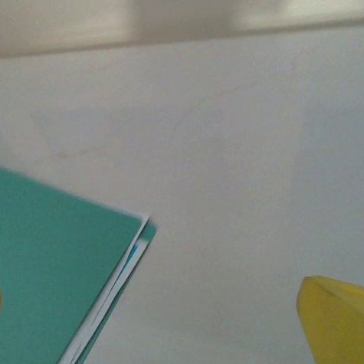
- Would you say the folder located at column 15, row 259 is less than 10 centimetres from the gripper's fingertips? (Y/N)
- N.
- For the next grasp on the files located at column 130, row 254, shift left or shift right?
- Left.
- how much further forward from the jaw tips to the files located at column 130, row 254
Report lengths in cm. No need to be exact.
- 9 centimetres.
